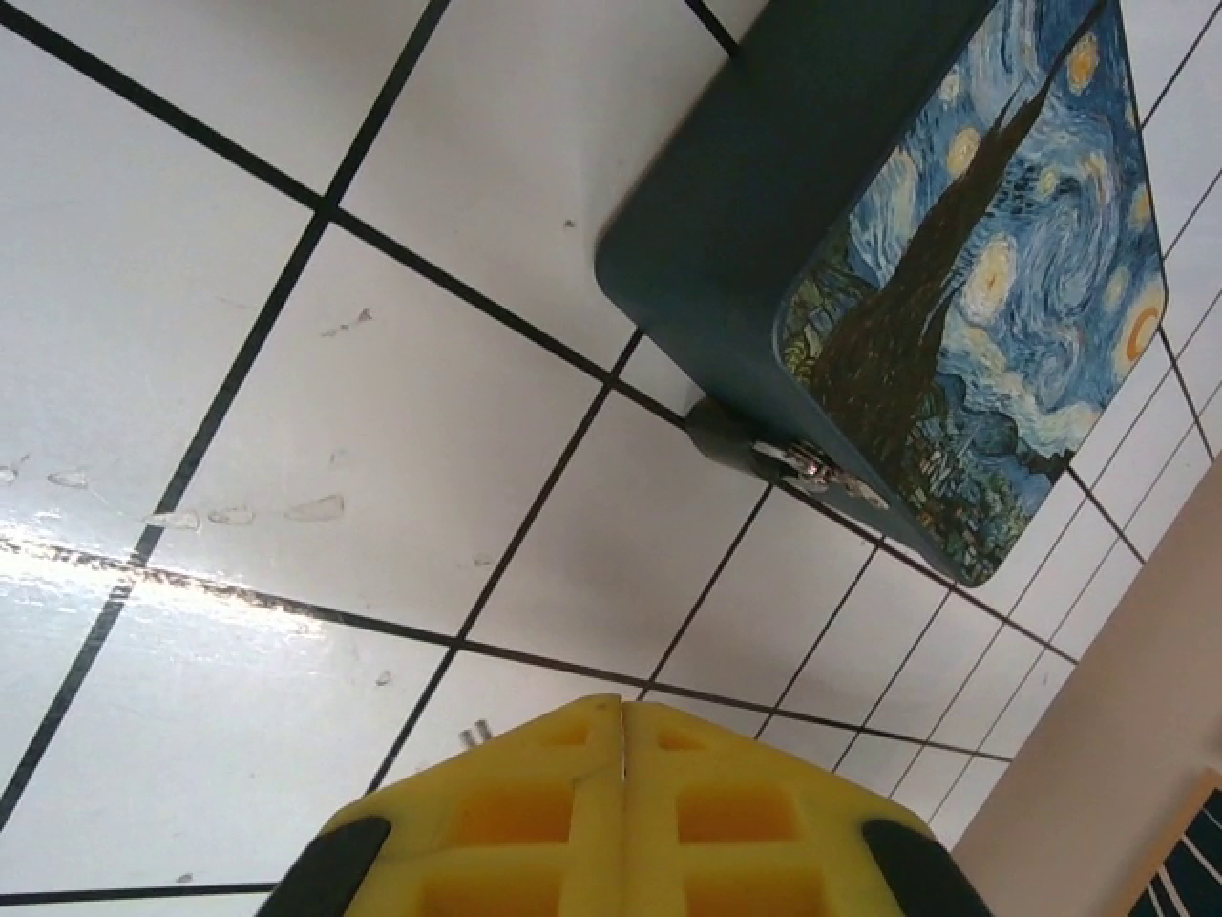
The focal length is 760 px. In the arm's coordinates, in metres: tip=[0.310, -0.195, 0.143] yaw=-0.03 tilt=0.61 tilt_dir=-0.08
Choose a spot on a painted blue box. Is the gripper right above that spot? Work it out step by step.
Painted blue box: pixel (898, 287)
Where the gripper would land: (313, 396)
Gap right in the image ≈ 0.117 m
Gap up in the image ≈ 0.028 m
Image right, in the arm's axes = (cos(yaw), sin(yaw)) = (cos(-0.03), sin(-0.03)) = (1.000, -0.030)
Image up, in the arm's axes = (-sin(yaw), cos(yaw)) = (0.030, 1.000)
Move = gap right * image right + gap up * image up = 0.117 * (1.000, -0.030) + 0.028 * (0.030, 1.000) = (0.118, 0.024) m
Goal = tip + move = (0.310, -0.195) + (0.118, 0.024) = (0.428, -0.171) m
Distance to move = sqrt(0.118^2 + 0.024^2) = 0.120 m
Lined up (within 0.02 m)? 0.120 >= 0.02, so no
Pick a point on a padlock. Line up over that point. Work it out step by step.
Padlock: pixel (774, 449)
Where the gripper would land: (313, 396)
Gap right in the image ≈ 0.127 m
Gap up in the image ≈ -0.035 m
Image right, in the arm's axes = (cos(yaw), sin(yaw)) = (cos(-0.03), sin(-0.03)) = (1.000, -0.030)
Image up, in the arm's axes = (-sin(yaw), cos(yaw)) = (0.030, 1.000)
Move = gap right * image right + gap up * image up = 0.127 * (1.000, -0.030) + (-0.035) * (0.030, 1.000) = (0.126, -0.039) m
Goal = tip + move = (0.310, -0.195) + (0.126, -0.039) = (0.436, -0.234) m
Distance to move = sqrt(0.126^2 + (-0.039)^2) = 0.132 m
Lined up before moving (within 0.02 m)? 0.132 >= 0.02, so no
